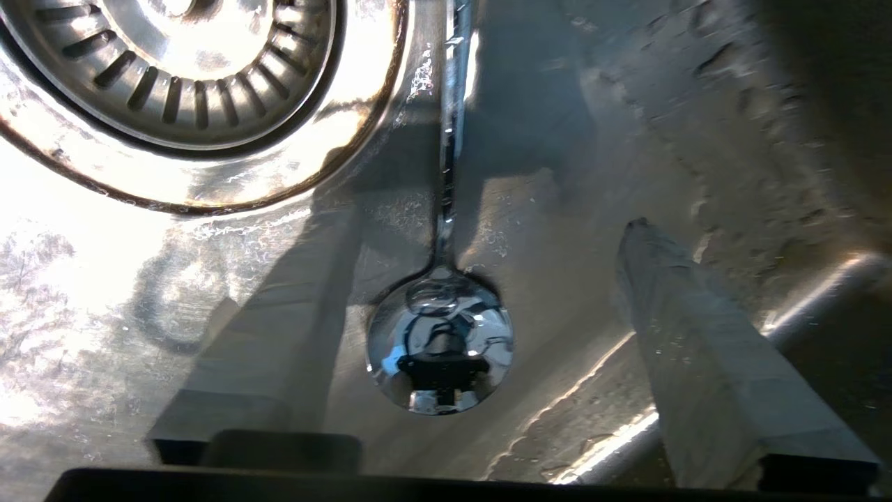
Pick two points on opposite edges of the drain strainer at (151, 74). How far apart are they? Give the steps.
True span ≈ 7.3 cm
Endpoints: (44, 74), (320, 74)
Span in pixels = 320 - 44 = 276 px
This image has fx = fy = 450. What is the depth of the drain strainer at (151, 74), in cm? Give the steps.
Depth = focal length · true span / span in pixels = 450 · 7.3 / 276 = 11.9 cm
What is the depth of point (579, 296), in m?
0.175
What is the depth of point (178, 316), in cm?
15.3
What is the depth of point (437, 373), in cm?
16.5
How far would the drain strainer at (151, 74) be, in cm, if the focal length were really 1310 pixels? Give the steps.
Depth = focal length · true span / span in pixels = 1310 · 7.3 / 276 = 34.6 cm
